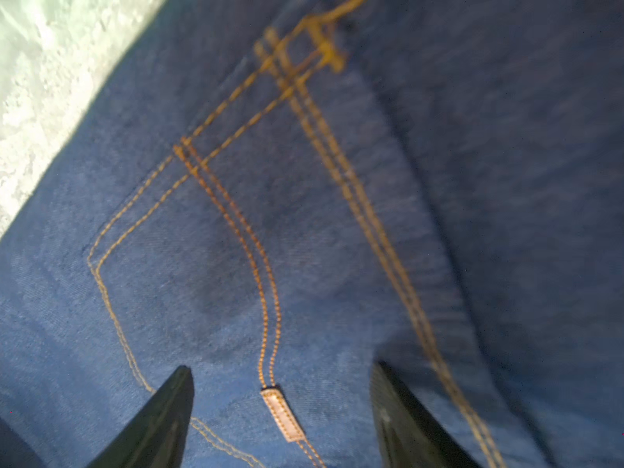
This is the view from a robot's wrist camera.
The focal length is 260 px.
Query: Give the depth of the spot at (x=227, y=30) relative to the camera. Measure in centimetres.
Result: 6.9cm
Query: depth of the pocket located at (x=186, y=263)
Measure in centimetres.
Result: 10.1cm
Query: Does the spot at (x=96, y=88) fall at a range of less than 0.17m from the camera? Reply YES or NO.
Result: YES
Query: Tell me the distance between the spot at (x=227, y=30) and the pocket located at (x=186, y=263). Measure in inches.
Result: 3.0in
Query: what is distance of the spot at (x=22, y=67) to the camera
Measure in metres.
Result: 0.107m
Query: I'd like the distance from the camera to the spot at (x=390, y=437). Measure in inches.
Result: 3.5in
